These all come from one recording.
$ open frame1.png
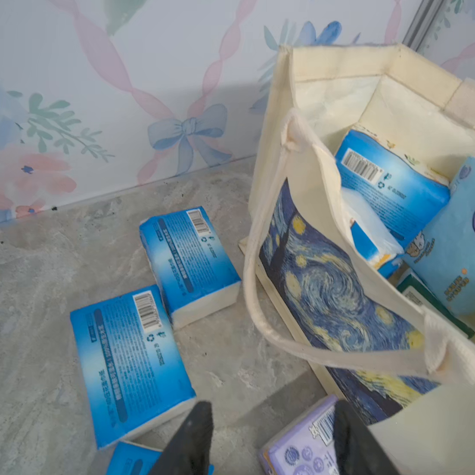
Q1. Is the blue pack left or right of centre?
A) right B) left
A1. B) left

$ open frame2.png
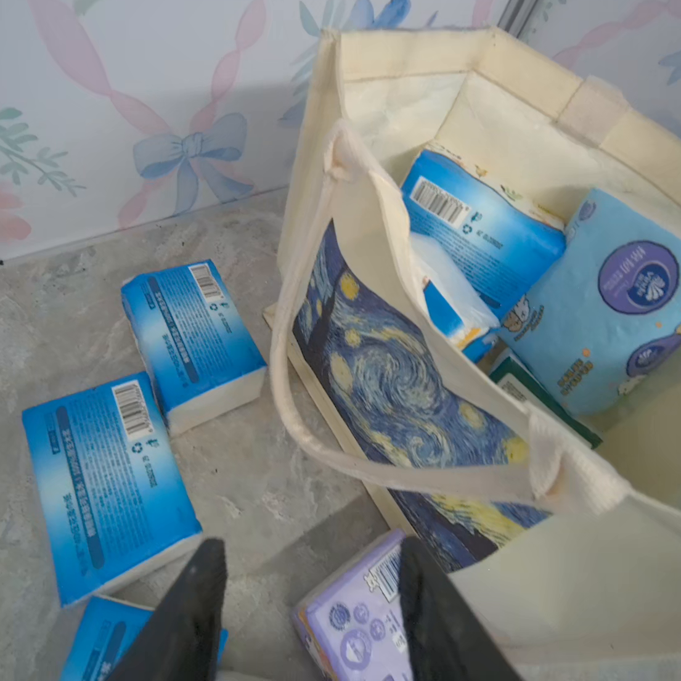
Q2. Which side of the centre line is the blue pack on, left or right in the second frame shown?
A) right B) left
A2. B) left

